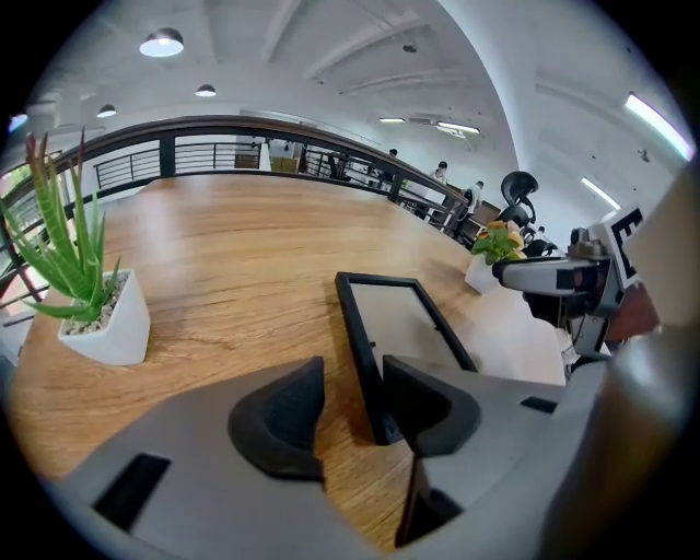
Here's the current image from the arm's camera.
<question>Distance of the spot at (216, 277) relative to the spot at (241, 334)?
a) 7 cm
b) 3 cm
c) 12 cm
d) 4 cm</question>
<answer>a</answer>
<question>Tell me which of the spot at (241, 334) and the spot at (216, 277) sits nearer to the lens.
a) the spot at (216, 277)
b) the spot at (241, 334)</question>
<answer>b</answer>
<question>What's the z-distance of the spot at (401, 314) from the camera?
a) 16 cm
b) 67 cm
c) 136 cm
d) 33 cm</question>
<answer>a</answer>
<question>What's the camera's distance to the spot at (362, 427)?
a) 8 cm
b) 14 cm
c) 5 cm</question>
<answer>a</answer>
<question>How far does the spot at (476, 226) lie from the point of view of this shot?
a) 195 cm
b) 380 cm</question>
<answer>b</answer>
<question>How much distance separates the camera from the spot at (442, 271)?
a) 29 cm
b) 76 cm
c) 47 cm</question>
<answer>a</answer>
